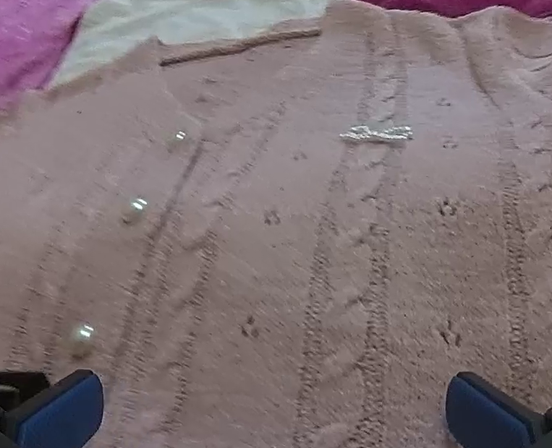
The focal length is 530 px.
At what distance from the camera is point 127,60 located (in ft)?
1.39

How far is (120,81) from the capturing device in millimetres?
409

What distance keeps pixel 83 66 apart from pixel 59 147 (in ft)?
0.54

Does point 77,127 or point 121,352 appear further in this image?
point 77,127

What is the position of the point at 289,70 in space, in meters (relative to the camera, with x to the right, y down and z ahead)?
(0.008, -0.100, 0.342)

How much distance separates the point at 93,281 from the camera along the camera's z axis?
22.6 cm

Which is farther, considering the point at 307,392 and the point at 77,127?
the point at 77,127

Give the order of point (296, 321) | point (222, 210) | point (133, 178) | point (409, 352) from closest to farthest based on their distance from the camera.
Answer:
point (409, 352) < point (296, 321) < point (222, 210) < point (133, 178)

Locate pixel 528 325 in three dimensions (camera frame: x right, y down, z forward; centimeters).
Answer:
(7.8, 3.1, 15.3)

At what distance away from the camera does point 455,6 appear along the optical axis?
368 millimetres

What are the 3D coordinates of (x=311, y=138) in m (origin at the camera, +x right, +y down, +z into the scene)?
(0.018, -0.043, 0.270)

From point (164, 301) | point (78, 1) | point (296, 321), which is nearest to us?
point (296, 321)

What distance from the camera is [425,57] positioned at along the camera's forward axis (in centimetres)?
31.7

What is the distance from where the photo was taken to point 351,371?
16.6cm

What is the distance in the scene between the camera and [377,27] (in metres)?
0.35

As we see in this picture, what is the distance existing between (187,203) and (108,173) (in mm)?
75

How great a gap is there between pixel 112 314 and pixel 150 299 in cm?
1.7

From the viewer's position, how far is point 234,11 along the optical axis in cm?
45.9

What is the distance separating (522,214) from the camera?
7.21 inches

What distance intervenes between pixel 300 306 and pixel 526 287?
78 millimetres

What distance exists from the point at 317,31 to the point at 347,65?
6.0 cm

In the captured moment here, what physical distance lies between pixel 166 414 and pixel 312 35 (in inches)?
11.53

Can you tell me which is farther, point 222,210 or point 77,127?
point 77,127
